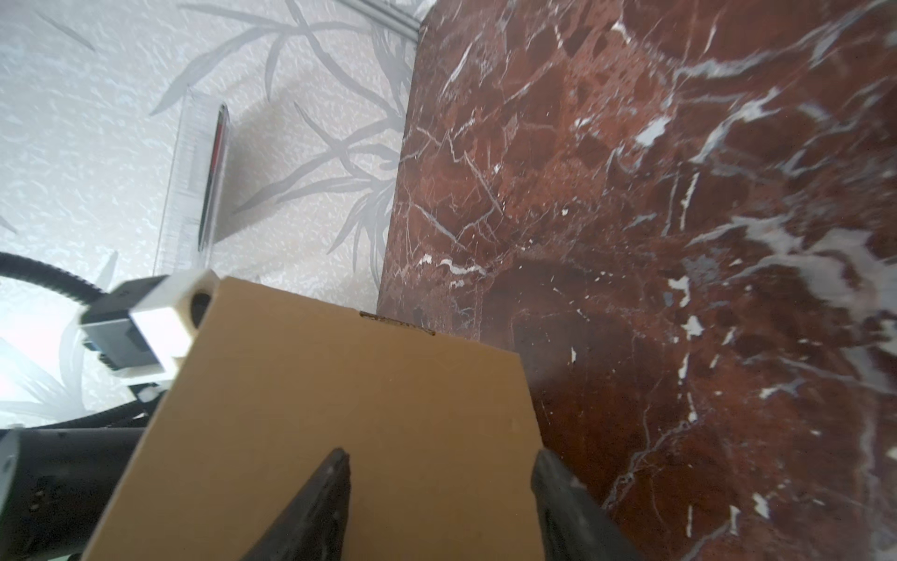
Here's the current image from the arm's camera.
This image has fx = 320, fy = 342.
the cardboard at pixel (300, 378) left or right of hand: left
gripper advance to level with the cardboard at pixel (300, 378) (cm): 3
